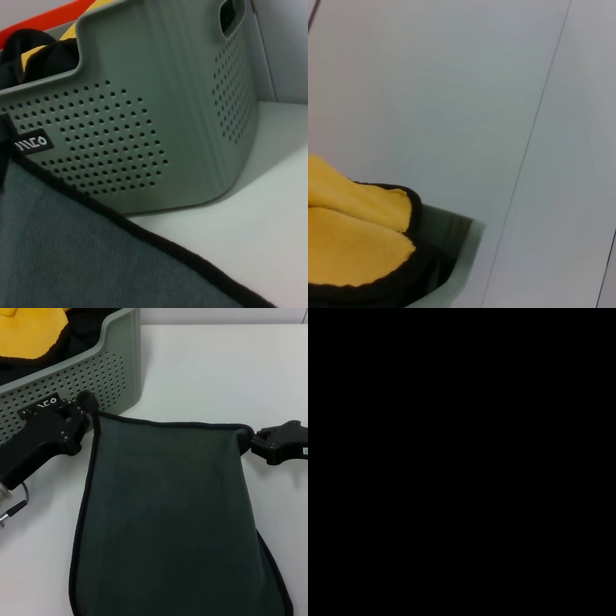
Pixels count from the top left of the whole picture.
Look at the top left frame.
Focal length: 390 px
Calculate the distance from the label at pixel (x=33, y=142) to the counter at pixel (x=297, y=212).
The label at pixel (x=33, y=142) and the counter at pixel (x=297, y=212) sit about 241 millimetres from each other.
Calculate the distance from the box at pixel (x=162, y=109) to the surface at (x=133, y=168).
The box at pixel (x=162, y=109) and the surface at (x=133, y=168) sit about 72 millimetres from each other.
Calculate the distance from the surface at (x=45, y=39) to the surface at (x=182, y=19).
The surface at (x=45, y=39) and the surface at (x=182, y=19) sit about 324 millimetres from each other.
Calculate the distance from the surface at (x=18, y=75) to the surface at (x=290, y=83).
The surface at (x=18, y=75) and the surface at (x=290, y=83) sit about 309 millimetres from each other.
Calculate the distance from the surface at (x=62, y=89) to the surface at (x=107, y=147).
The surface at (x=62, y=89) and the surface at (x=107, y=147) sit about 65 millimetres from each other.
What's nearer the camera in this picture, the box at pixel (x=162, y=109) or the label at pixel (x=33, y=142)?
Out of the box at pixel (x=162, y=109) and the label at pixel (x=33, y=142), closest to the camera is the box.
